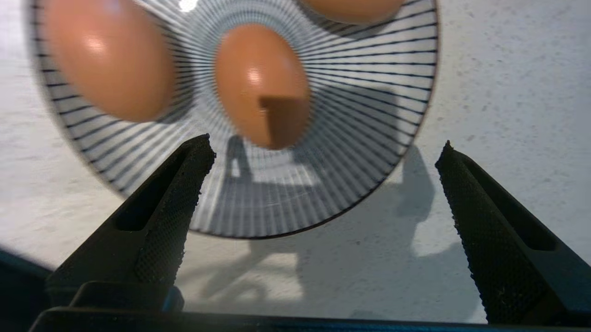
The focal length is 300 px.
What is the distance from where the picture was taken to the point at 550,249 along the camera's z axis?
0.078 m

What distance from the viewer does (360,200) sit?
180 millimetres

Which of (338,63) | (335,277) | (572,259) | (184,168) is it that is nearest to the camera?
(572,259)

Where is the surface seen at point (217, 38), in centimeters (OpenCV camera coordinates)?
(-4.4, -7.0, 16.3)

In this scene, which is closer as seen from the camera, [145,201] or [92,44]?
[145,201]

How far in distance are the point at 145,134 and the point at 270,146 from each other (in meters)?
0.075

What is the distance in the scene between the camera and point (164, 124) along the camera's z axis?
0.549 feet

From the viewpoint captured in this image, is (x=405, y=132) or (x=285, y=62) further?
(x=405, y=132)

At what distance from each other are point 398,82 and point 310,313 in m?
0.185

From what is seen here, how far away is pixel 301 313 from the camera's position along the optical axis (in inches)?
9.22

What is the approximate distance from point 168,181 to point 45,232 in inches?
6.19

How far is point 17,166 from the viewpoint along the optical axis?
176mm

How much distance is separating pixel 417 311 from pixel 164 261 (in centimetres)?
23.6

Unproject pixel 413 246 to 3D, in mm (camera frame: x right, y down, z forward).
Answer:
(88, 62, 227)

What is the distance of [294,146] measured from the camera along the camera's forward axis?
18.2 cm

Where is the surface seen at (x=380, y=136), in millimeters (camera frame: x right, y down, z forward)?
(49, -17, 177)

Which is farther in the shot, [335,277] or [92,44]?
[335,277]

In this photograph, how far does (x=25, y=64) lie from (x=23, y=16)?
0.078 feet

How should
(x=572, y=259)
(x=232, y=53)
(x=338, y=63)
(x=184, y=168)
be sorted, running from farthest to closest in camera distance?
1. (x=338, y=63)
2. (x=232, y=53)
3. (x=184, y=168)
4. (x=572, y=259)

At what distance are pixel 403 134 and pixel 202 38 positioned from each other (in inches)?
4.89

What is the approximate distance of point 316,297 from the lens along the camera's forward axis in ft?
0.762

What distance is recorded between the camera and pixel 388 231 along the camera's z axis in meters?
0.220

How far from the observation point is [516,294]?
76 millimetres
